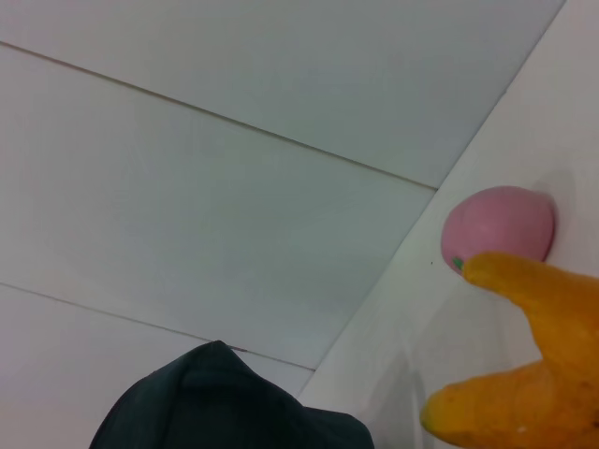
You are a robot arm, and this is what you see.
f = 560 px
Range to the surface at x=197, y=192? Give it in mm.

It's roughly 563 millimetres from the lens.

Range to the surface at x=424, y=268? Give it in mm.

It's roughly 510 millimetres from the lens.

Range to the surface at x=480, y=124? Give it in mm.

It's roughly 488 millimetres from the lens.

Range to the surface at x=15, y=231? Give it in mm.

It's roughly 633 millimetres from the lens.

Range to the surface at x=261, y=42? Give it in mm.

It's roughly 444 millimetres from the lens.

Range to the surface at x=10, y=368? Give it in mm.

It's roughly 880 millimetres from the lens.

